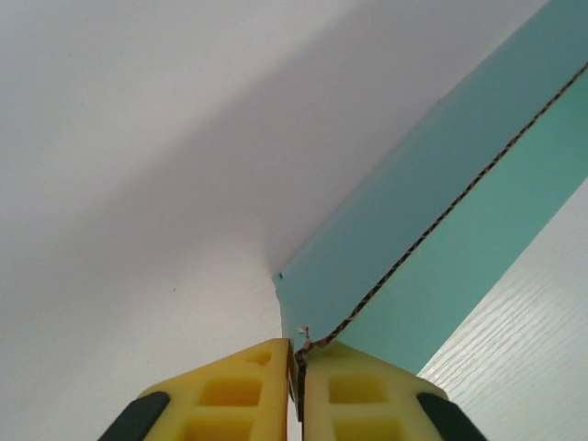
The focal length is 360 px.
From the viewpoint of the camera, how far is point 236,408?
60 mm

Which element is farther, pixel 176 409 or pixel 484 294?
pixel 484 294

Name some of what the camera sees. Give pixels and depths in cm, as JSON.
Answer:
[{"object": "paper box", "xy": [433, 266], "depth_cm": 21.5}]

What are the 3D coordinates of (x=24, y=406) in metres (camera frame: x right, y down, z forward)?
(-0.153, 0.106, 0.204)

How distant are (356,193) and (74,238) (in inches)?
6.70

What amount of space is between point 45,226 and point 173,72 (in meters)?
0.121

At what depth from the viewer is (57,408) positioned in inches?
8.05

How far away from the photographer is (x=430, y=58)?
0.740 feet

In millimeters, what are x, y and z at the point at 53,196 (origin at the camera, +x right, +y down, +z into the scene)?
(-143, -15, 215)

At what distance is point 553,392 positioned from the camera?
8.16 inches

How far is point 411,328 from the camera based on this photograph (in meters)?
0.210

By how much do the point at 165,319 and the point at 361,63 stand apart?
19.5cm

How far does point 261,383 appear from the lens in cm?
7.1

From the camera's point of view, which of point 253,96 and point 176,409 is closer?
point 176,409

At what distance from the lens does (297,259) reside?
0.213 m

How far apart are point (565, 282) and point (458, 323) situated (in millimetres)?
69

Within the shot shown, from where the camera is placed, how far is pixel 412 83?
0.735ft
